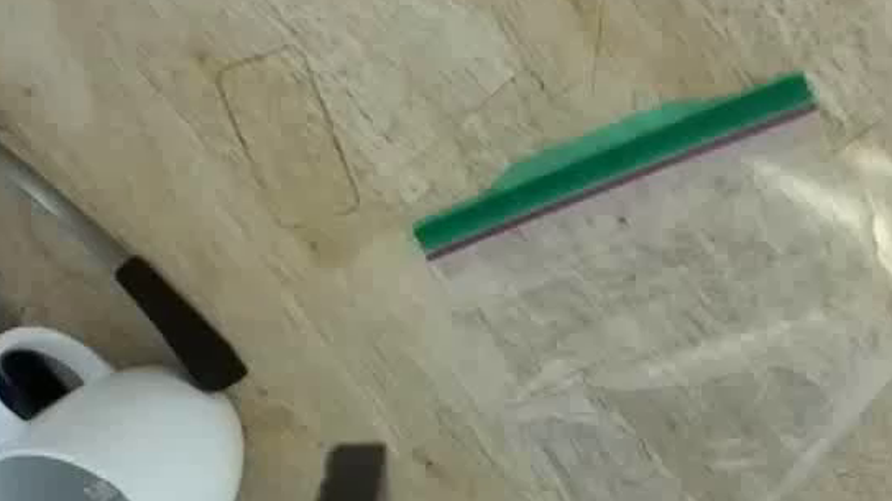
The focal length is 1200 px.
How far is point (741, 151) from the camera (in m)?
0.463
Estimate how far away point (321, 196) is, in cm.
50.8
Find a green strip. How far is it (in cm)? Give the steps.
Location: (649, 138)
Edge pixels: (413, 232), (803, 77)
Apparent span = √((803 - 413)² + (232 - 77)²) = 420 px
Physical span ≈ 16.7 cm
Distance = focal length × physical span / apparent span = 1200 × 16.7 / 420 = 47.7 cm
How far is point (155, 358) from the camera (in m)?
0.564
